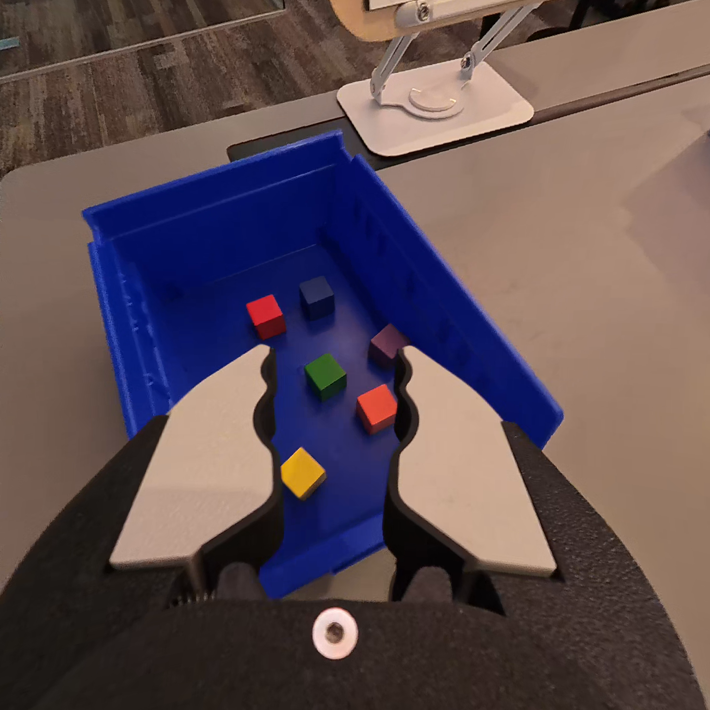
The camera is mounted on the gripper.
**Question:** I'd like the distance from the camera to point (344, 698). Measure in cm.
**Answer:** Roughly 4.2 cm

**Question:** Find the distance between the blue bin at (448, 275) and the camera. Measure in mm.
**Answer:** Roughly 247 mm

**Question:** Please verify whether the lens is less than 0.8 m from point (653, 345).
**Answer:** Yes

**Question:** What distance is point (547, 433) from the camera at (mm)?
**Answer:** Roughly 208 mm

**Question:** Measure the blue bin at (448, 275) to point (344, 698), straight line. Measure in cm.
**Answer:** Roughly 23.3 cm

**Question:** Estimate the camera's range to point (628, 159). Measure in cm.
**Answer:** Roughly 46.4 cm

